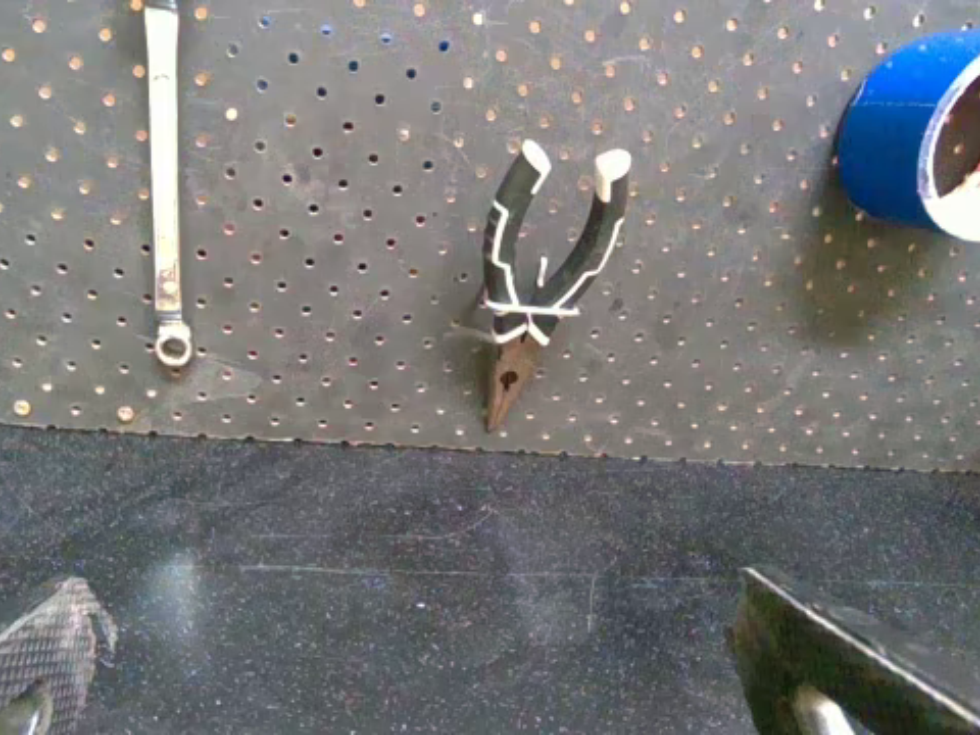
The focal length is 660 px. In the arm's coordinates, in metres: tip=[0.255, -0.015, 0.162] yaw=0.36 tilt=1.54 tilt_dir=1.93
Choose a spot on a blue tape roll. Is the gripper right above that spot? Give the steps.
Blue tape roll: pixel (911, 90)
Going straight down, the gripper lands: below the picture
Gap right in the picture ≈ 0.196 m
Gap up in the picture ≈ 0.253 m
Picture right, in the arm's axes = (cos(yaw), sin(yaw)) = (cos(0.36), sin(0.36)) = (0.936, 0.352)
Picture up, in the arm's axes = (-sin(yaw), cos(yaw)) = (-0.352, 0.936)
Move = gap right * picture right + gap up * picture up = 0.196 * (0.936, 0.352) + 0.253 * (-0.352, 0.936) = (0.094, 0.306) m
New position = tip + move = (0.255, -0.015) + (0.094, 0.306) = (0.349, 0.291) m
Distance to move = sqrt(0.094^2 + 0.306^2) = 0.320 m
Lined up (within 0.02 m)? 0.320 >= 0.02, so no
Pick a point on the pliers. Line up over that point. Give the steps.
Pliers: pixel (525, 319)
Going straight down, the gripper lands: below the picture
Gap right in the picture ≈ 0.054 m
Gap up in the picture ≈ 0.226 m
Picture right, in the arm's axes = (cos(yaw), sin(yaw)) = (cos(0.36), sin(0.36)) = (0.936, 0.352)
Picture up, in the arm's axes = (-sin(yaw), cos(yaw)) = (-0.352, 0.936)
Move = gap right * picture right + gap up * picture up = 0.054 * (0.936, 0.352) + 0.226 * (-0.352, 0.936) = (-0.029, 0.231) m
New position = tip + move = (0.255, -0.015) + (-0.029, 0.231) = (0.226, 0.216) m
Distance to move = sqrt((-0.029)^2 + 0.231^2) = 0.233 m
Lined up already (within 0.02 m)? 0.233 >= 0.02, so no
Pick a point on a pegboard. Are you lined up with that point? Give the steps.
Pegboard: pixel (799, 333)
Going straight down, the gripper lands: below the picture
Gap right in the picture ≈ 0.218 m
Gap up in the picture ≈ 0.281 m
Picture right, in the arm's axes = (cos(yaw), sin(yaw)) = (cos(0.36), sin(0.36)) = (0.936, 0.352)
Picture up, in the arm's axes = (-sin(yaw), cos(yaw)) = (-0.352, 0.936)
Move = gap right * picture right + gap up * picture up = 0.218 * (0.936, 0.352) + 0.281 * (-0.352, 0.936) = (0.105, 0.340) m
New position = tip + move = (0.255, -0.015) + (0.105, 0.340) = (0.360, 0.325) m
Distance to move = sqrt(0.105^2 + 0.340^2) = 0.356 m
Lined up (within 0.02 m)? 0.356 >= 0.02, so no
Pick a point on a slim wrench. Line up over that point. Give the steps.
Slim wrench: pixel (168, 186)
Going straight down, the gripper lands: below the picture
Gap right in the picture ≈ -0.117 m
Gap up in the picture ≈ 0.225 m
Picture right, in the arm's axes = (cos(yaw), sin(yaw)) = (cos(0.36), sin(0.36)) = (0.936, 0.352)
Picture up, in the arm's axes = (-sin(yaw), cos(yaw)) = (-0.352, 0.936)
Move = gap right * picture right + gap up * picture up = -0.117 * (0.936, 0.352) + 0.225 * (-0.352, 0.936) = (-0.189, 0.169) m
New position = tip + move = (0.255, -0.015) + (-0.189, 0.169) = (0.066, 0.154) m
Distance to move = sqrt((-0.189)^2 + 0.169^2) = 0.254 m
Lined up already (within 0.02 m)? 0.254 >= 0.02, so no
